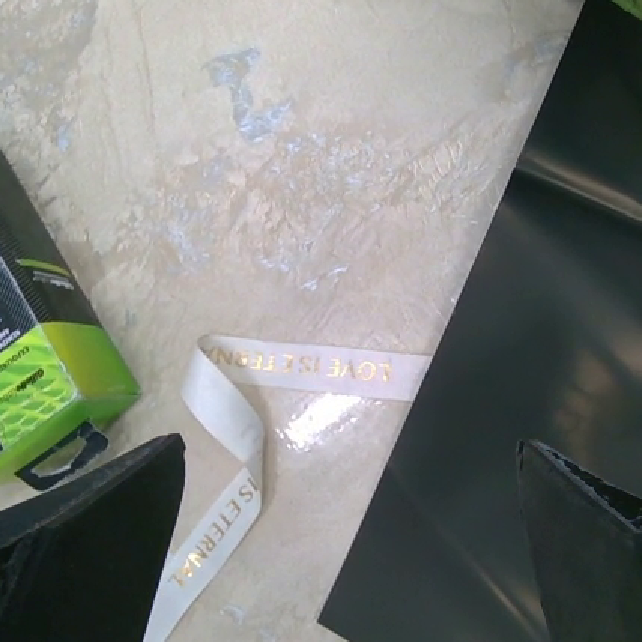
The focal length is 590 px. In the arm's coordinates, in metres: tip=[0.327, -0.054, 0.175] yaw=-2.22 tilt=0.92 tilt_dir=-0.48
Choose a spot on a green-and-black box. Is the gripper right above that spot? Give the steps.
Green-and-black box: pixel (8, 364)
Spot straight below the gripper: (427, 417)
Gap right in the picture ~ -0.201 m
Gap up in the picture ~ 0.025 m
Picture right, in the arm's axes = (cos(yaw), sin(yaw)) = (cos(-2.22), sin(-2.22)) = (-0.605, -0.797)
Picture up, in the arm's axes = (-sin(yaw), cos(yaw)) = (0.797, -0.605)
Move = gap right * picture right + gap up * picture up = -0.201 * (-0.605, -0.797) + 0.025 * (0.797, -0.605) = (0.142, 0.145) m
Goal = tip + move = (0.327, -0.054) + (0.142, 0.145) = (0.469, 0.091) m
Length of the move = sqrt(0.142**2 + 0.145**2) = 0.203 m
Lined up (within 0.02 m)? 0.203 >= 0.02, so no
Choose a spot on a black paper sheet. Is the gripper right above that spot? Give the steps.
Black paper sheet: pixel (627, 333)
Spot straight below the gripper: (427, 417)
Gap right in the picture ~ 0.099 m
Gap up in the picture ~ 0.042 m
Picture right, in the arm's axes = (cos(yaw), sin(yaw)) = (cos(-2.22), sin(-2.22)) = (-0.605, -0.797)
Picture up, in the arm's axes = (-sin(yaw), cos(yaw)) = (0.797, -0.605)
Move = gap right * picture right + gap up * picture up = 0.099 * (-0.605, -0.797) + 0.042 * (0.797, -0.605) = (-0.026, -0.104) m
Goal = tip + move = (0.327, -0.054) + (-0.026, -0.104) = (0.301, -0.158) m
Length of the move = sqrt((-0.026)**2 + (-0.104)**2) = 0.107 m
Lined up (within 0.02 m)? 0.107 >= 0.02, so no
